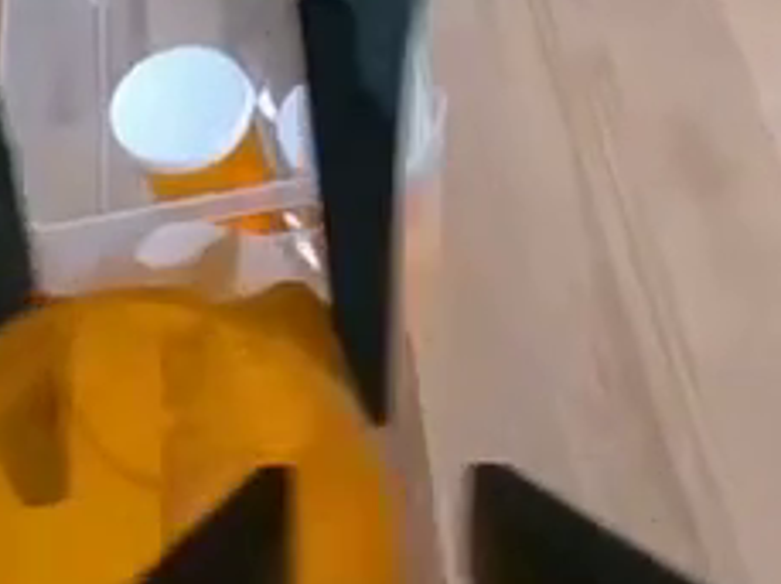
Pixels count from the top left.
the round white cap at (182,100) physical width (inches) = 1.8
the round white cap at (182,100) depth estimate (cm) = 34.7
